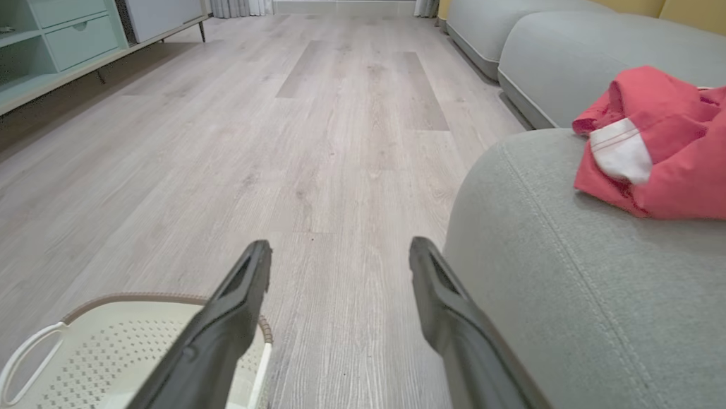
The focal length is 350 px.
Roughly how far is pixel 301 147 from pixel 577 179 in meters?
0.97

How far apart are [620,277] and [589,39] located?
1.04 m

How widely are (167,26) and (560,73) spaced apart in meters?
2.04

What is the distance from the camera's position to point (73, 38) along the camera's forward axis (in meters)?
1.29

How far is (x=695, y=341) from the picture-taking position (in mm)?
232

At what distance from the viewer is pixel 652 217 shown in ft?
1.04

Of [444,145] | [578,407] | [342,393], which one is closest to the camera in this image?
[578,407]

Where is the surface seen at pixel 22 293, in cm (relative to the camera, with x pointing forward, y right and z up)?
(66.9, -70.5, -18.6)

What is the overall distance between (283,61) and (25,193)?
155.8cm

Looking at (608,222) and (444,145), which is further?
(444,145)

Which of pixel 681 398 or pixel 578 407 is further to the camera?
pixel 578 407

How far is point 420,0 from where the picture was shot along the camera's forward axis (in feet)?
11.67

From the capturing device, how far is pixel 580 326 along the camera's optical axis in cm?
28.3

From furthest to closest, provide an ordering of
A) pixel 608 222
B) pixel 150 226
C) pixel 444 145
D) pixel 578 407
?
pixel 444 145 → pixel 150 226 → pixel 608 222 → pixel 578 407

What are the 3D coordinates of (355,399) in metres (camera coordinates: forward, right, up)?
(0.550, -0.012, -0.300)

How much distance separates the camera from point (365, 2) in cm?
366.6

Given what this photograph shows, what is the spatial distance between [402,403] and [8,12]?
1.73 metres

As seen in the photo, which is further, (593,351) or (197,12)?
(197,12)

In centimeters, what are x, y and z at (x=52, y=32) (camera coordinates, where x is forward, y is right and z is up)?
(119.3, -117.0, 65.0)

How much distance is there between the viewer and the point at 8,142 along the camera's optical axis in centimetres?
119.7

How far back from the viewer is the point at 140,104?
4.979ft

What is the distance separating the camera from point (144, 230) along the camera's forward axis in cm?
83.9

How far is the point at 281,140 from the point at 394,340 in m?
0.86
